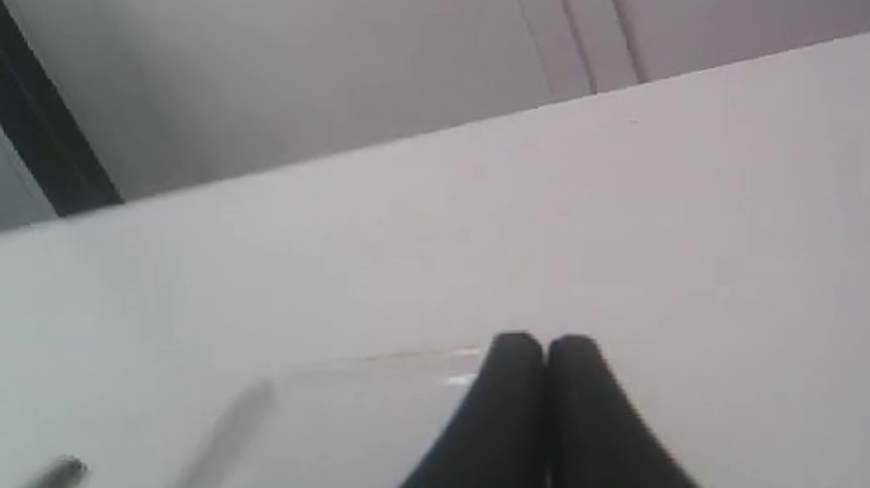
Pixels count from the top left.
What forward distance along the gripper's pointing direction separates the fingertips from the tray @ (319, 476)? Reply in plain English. Along the tool axis, the tray @ (319, 476) sits beyond the tool tip by 26.2 cm.
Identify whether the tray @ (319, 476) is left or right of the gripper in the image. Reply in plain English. Relative to the end effector, the tray @ (319, 476) falls on the left.
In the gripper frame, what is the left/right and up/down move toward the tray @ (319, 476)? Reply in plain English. The alignment correction needed for the tray @ (319, 476) in the gripper frame is 10.4 cm to the left and 22.6 cm down.
